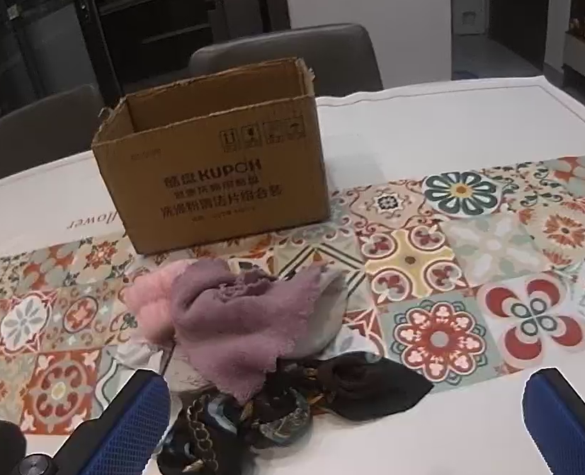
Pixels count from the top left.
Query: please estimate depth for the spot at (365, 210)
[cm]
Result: 49.2 centimeters from the camera.
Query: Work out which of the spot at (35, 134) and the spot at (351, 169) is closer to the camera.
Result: The closer one is the spot at (351, 169).
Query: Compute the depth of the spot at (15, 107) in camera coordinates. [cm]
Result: Roughly 163.0 centimeters.
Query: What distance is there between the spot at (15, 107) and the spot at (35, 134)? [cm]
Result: 114.6 centimeters or so.
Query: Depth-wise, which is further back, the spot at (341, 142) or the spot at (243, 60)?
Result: The spot at (243, 60) is the farther one.
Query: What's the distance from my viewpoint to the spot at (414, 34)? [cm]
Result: Somewhere near 144.0 centimeters.
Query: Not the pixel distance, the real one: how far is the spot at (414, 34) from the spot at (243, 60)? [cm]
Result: Just about 92.8 centimeters.
